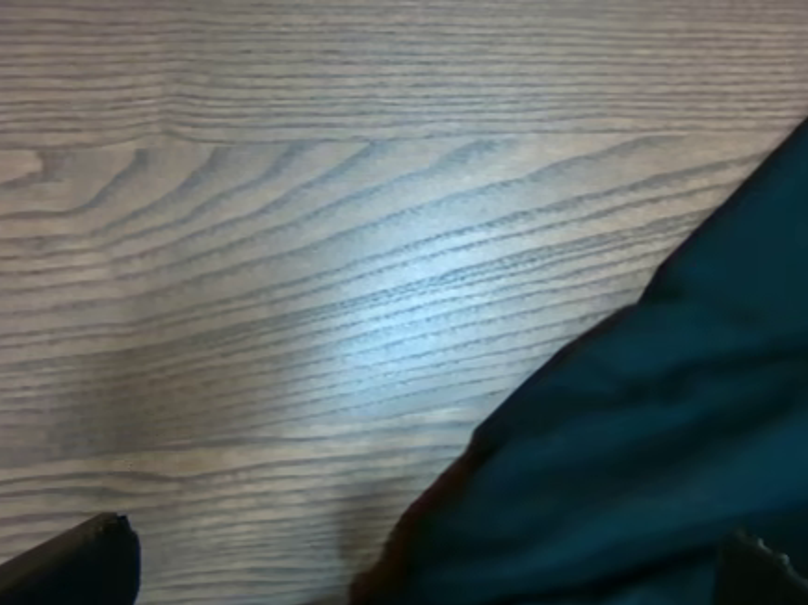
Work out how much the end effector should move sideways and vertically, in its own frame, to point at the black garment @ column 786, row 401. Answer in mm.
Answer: 161mm to the right, 74mm down
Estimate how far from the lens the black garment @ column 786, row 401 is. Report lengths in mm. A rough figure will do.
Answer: 271mm
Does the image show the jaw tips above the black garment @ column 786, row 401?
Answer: no
